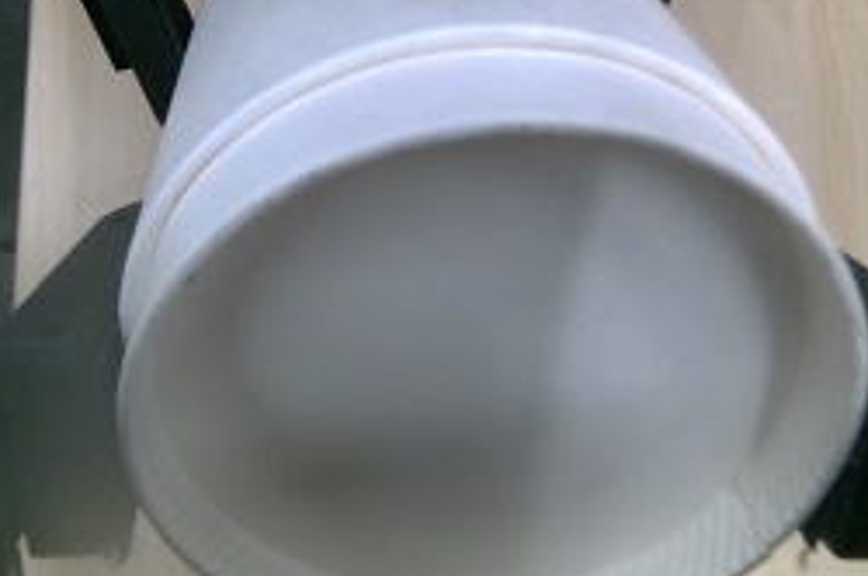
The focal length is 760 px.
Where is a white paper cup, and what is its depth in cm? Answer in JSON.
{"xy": [494, 397], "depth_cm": 7.0}
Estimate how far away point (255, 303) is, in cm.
6.6
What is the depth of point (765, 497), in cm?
7.4
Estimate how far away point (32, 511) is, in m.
0.070
